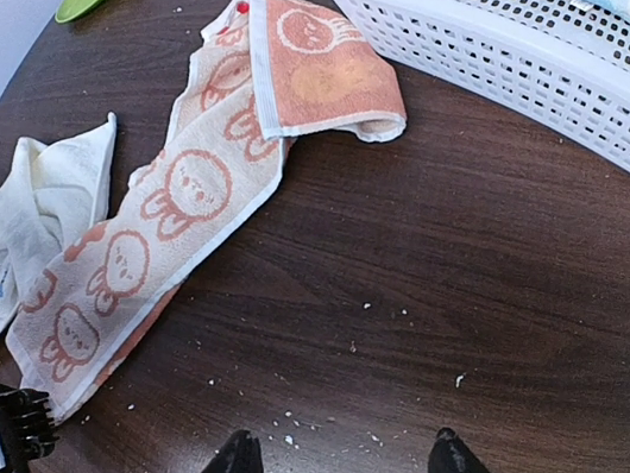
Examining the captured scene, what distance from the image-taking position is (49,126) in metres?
0.394

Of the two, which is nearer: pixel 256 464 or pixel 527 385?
pixel 256 464

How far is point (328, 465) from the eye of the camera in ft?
0.660

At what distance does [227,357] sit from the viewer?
24.0 cm

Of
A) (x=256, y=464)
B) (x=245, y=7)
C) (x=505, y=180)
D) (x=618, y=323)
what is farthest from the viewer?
(x=245, y=7)

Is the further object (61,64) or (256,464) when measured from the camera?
(61,64)

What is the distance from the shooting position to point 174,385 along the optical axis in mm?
244

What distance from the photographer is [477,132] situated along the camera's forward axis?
23.7 centimetres

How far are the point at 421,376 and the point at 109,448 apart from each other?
0.746ft

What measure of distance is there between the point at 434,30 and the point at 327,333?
0.177 metres

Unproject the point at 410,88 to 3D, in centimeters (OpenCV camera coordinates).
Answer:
(6.6, -10.3, 26.2)

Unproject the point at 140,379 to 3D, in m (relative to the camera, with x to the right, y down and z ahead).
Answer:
(-0.123, 0.100, 0.253)

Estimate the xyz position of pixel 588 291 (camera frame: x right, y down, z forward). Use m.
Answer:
(0.152, 0.031, 0.187)

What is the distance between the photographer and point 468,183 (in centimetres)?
22.9

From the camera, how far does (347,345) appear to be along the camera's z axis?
0.724 ft

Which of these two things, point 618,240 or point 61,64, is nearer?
point 618,240

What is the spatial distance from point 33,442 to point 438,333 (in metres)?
0.215

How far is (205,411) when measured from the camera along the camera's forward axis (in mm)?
232

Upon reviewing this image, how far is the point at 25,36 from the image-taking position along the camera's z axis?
0.537 m

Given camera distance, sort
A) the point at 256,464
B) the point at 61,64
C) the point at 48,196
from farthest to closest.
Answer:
the point at 61,64 → the point at 48,196 → the point at 256,464

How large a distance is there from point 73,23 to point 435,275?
0.616 m

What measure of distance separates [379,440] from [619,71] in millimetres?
210

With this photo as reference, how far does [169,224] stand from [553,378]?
0.806ft
